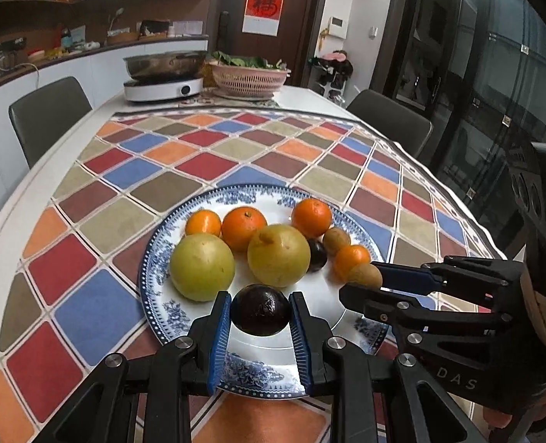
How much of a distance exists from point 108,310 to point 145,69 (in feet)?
2.08

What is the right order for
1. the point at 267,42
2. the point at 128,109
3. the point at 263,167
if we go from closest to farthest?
the point at 263,167
the point at 128,109
the point at 267,42

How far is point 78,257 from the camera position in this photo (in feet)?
0.55

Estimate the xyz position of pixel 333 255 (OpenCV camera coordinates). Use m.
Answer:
(0.057, 0.031, 0.216)

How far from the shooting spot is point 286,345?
0.493 feet

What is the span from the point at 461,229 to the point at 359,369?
1.386 feet

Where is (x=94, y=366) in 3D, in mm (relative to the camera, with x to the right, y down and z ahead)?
(-124, 99, 107)

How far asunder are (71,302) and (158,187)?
17.0 cm

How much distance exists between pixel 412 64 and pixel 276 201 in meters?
2.74

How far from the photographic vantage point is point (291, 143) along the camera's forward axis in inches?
16.67

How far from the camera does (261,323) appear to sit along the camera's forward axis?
3.89 inches

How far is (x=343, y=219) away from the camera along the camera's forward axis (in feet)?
0.83

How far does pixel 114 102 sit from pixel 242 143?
54.5 centimetres

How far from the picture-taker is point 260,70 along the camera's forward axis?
529 millimetres

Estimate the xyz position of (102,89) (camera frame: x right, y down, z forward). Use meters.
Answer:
(-1.240, -1.023, 1.230)

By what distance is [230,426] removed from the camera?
10.4 cm

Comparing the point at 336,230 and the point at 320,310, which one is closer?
the point at 320,310

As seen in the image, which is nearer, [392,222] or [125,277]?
[125,277]

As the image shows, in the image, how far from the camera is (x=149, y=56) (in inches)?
18.15

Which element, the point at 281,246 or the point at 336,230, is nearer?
the point at 281,246

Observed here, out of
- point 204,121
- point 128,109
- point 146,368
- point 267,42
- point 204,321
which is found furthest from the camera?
point 267,42

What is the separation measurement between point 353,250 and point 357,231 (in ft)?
0.17

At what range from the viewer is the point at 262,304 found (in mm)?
101
